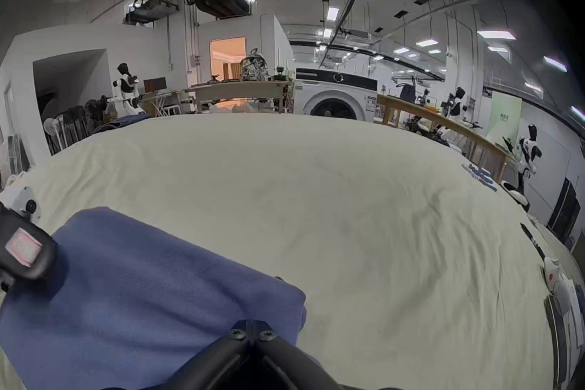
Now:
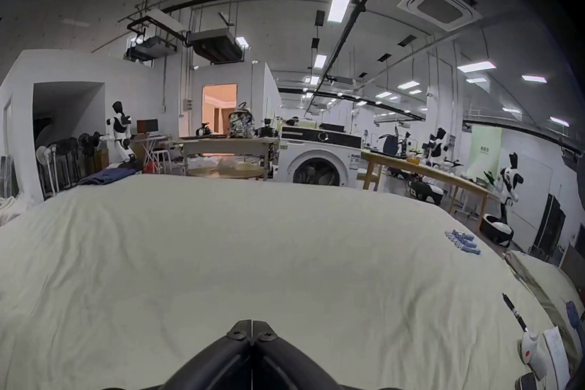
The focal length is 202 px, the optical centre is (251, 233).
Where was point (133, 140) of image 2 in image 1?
[142, 99]
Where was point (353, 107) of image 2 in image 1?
[370, 62]
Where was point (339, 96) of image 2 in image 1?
[354, 50]
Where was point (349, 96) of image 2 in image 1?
[365, 50]
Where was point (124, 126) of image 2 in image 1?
[131, 86]
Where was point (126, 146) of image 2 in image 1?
[135, 105]
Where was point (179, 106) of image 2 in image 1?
[186, 62]
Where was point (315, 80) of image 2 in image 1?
[329, 32]
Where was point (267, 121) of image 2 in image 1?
[280, 69]
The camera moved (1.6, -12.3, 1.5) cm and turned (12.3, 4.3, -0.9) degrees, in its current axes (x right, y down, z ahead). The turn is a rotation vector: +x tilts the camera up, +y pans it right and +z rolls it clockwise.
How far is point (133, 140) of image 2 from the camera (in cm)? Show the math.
In image 1: (142, 99)
Lens distortion: too large to triangulate
Depth by eye ≈ 397.4 cm
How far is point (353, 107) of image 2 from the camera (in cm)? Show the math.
In image 1: (370, 62)
Lens distortion: too large to triangulate
Depth by eye ≈ 612.1 cm
